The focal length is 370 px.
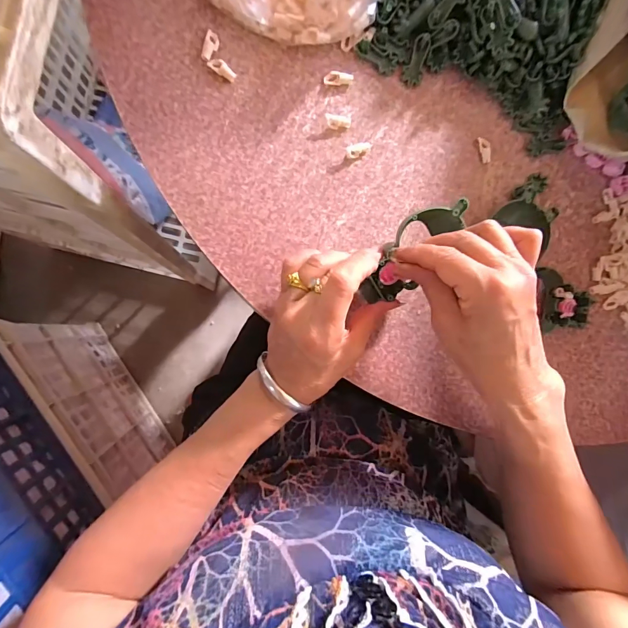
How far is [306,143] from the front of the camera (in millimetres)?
325

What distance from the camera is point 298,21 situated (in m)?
0.31

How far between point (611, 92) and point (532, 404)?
0.32 metres

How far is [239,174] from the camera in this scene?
0.32 meters

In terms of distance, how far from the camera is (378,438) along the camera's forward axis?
0.38 metres

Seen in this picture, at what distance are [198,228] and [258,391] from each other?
14.2 cm

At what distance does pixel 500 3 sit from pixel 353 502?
427 mm

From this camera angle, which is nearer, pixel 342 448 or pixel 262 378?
pixel 262 378

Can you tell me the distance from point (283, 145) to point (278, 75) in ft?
0.20

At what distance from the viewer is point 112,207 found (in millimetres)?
345

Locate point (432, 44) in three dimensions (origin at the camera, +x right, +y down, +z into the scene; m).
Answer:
(0.106, -0.241, 0.333)

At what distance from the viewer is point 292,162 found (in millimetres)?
322

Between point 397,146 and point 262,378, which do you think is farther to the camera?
point 397,146

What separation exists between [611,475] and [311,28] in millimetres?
664

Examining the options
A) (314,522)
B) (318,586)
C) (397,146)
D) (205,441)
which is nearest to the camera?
(318,586)

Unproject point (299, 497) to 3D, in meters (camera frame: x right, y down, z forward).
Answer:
(-0.011, 0.147, 0.299)

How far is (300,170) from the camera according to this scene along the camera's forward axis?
32.3 cm

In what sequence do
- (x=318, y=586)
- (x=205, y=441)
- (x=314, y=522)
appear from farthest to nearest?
(x=205, y=441) → (x=314, y=522) → (x=318, y=586)

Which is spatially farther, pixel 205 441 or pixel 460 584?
pixel 205 441

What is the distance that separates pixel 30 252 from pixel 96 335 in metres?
0.26

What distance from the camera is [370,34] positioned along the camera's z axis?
0.33 meters

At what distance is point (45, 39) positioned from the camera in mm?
217

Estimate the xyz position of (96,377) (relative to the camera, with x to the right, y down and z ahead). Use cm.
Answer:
(-48.9, 14.2, 83.8)
